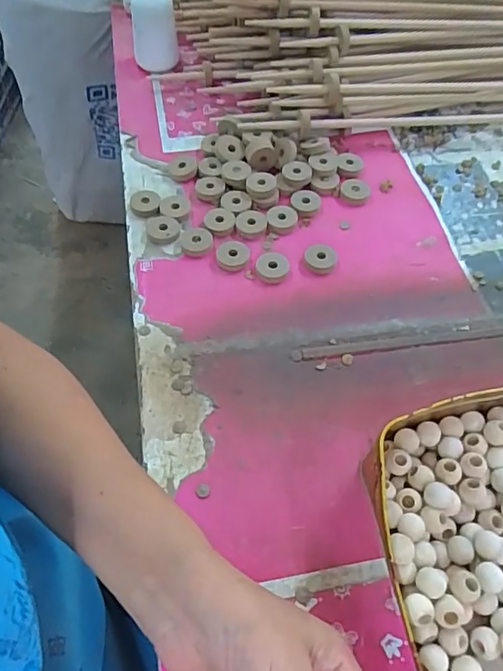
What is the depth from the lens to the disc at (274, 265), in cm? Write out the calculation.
Edge pixels: (254, 267), (289, 267)
True size across the view: about 3.7 cm
Size in pixels = 289 - 254 = 35 px
Focal length: about 520 px
Depth = focal length * true size / size in pixels = 520 * 3.7 / 35 = 55.0 cm
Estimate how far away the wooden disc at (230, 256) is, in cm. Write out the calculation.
Edge pixels: (215, 255), (250, 255)
True size across the view: about 3.7 cm
Size in pixels = 250 - 215 = 35 px
Depth = focal length * true size / size in pixels = 520 * 3.7 / 35 = 55.0 cm
